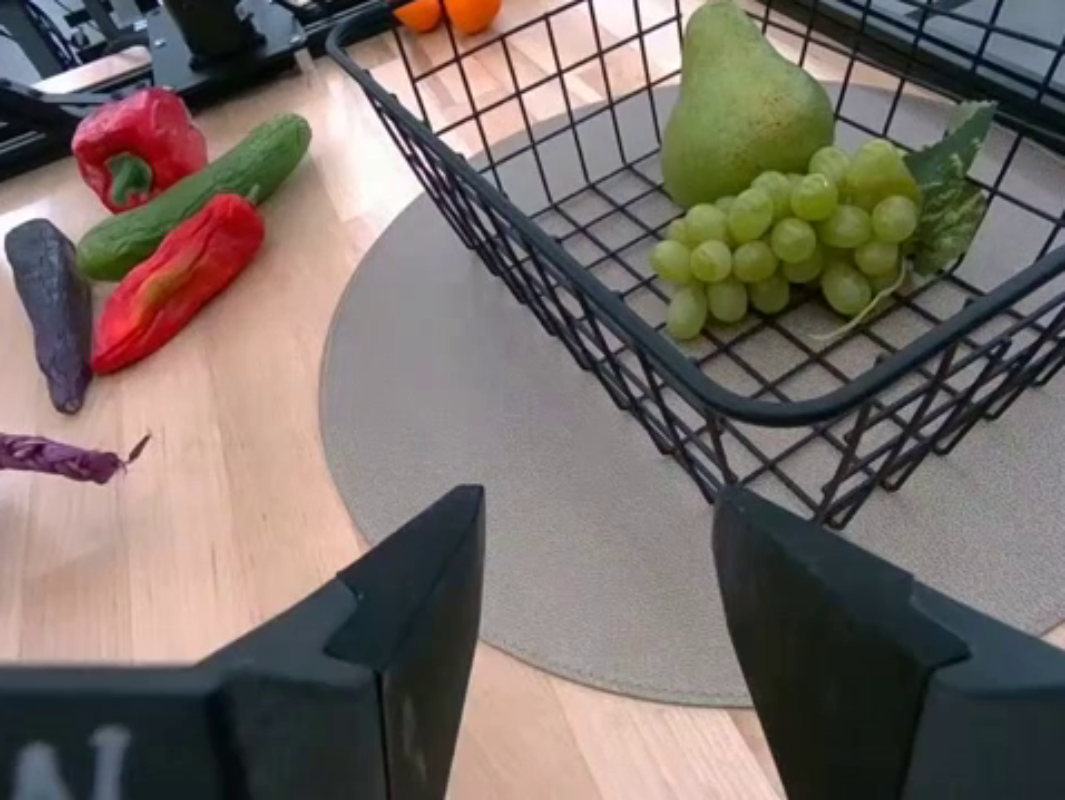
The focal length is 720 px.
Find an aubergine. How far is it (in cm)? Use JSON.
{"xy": [52, 286], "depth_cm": 39.7}
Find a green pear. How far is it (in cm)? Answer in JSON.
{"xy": [754, 121], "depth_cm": 28.4}
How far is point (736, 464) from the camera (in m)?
0.262
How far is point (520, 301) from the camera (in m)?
0.346
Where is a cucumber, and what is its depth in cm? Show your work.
Pixel: (255, 166)
Opposite edges: (83, 271), (307, 134)
Apparent size = sqrt((307 - 83)^2 + (271 - 134)^2) = 263 px
Real size: about 15.8 cm
Depth = focal length * real size / apparent size = 720 * 15.8 / 263 = 43.3 cm
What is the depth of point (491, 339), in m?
0.335
